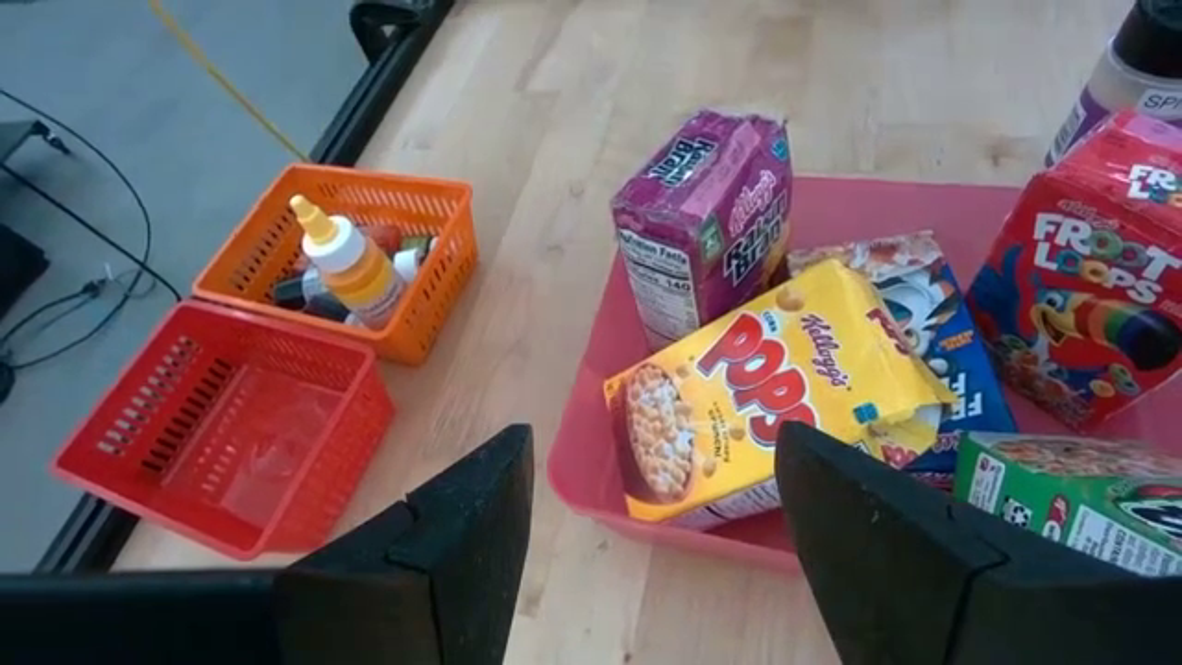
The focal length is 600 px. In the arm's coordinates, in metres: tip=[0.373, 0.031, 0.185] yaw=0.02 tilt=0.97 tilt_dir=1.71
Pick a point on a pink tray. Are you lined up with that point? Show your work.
Pink tray: at (843, 209)
Spot straight below the gripper: (695, 625)
Offset right in the picture ~ 0.094 m
Offset up in the picture ~ 0.180 m
Picture right, in the arm's axes = (cos(yaw), sin(yaw)) = (cos(0.02), sin(0.02)) = (1.000, 0.020)
Picture up, in the arm's axes = (-sin(yaw), cos(yaw)) = (-0.020, 1.000)
Move = offset right * picture right + offset up * picture up = 0.094 * (1.000, 0.020) + 0.180 * (-0.020, 1.000) = (0.090, 0.182) m
Target = tip + move = (0.373, 0.031) + (0.090, 0.182) = (0.463, 0.213) m
Length of the move = sqrt(0.090**2 + 0.182**2) = 0.203 m
Lined up (within 0.02 m)? 0.203 >= 0.02, so no
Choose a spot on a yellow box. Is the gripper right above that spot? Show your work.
Yellow box: at (802, 359)
Spot straight below the gripper: (695, 625)
Offset right in the picture ~ 0.052 m
Offset up in the picture ~ 0.079 m
Picture right, in the arm's axes = (cos(yaw), sin(yaw)) = (cos(0.02), sin(0.02)) = (1.000, 0.020)
Picture up, in the arm's axes = (-sin(yaw), cos(yaw)) = (-0.020, 1.000)
Move = offset right * picture right + offset up * picture up = 0.052 * (1.000, 0.020) + 0.079 * (-0.020, 1.000) = (0.050, 0.080) m
Target = tip + move = (0.373, 0.031) + (0.050, 0.080) = (0.423, 0.111) m
Length of the move = sqrt(0.050**2 + 0.080**2) = 0.094 m
Lined up (within 0.02 m)? 0.094 >= 0.02, so no
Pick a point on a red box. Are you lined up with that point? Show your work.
Red box: at (1077, 285)
Spot straight below the gripper: (695, 625)
Offset right in the picture ~ 0.155 m
Offset up in the picture ~ 0.097 m
Picture right, in the arm's axes = (cos(yaw), sin(yaw)) = (cos(0.02), sin(0.02)) = (1.000, 0.020)
Picture up, in the arm's axes = (-sin(yaw), cos(yaw)) = (-0.020, 1.000)
Move = offset right * picture right + offset up * picture up = 0.155 * (1.000, 0.020) + 0.097 * (-0.020, 1.000) = (0.153, 0.100) m
Target = tip + move = (0.373, 0.031) + (0.153, 0.100) = (0.526, 0.131) m
Length of the move = sqrt(0.153**2 + 0.100**2) = 0.183 m
Lined up (within 0.02 m)? 0.183 >= 0.02, so no
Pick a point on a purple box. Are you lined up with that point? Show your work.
Purple box: at (699, 209)
Spot straight below the gripper: (695, 625)
Offset right in the picture ~ 0.018 m
Offset up in the picture ~ 0.121 m
Picture right, in the arm's axes = (cos(yaw), sin(yaw)) = (cos(0.02), sin(0.02)) = (1.000, 0.020)
Picture up, in the arm's axes = (-sin(yaw), cos(yaw)) = (-0.020, 1.000)
Move = offset right * picture right + offset up * picture up = 0.018 * (1.000, 0.020) + 0.121 * (-0.020, 1.000) = (0.016, 0.121) m
Target = tip + move = (0.373, 0.031) + (0.016, 0.121) = (0.389, 0.152) m
Length of the move = sqrt(0.016**2 + 0.121**2) = 0.122 m
Lined up (within 0.02 m)? 0.122 >= 0.02, so no
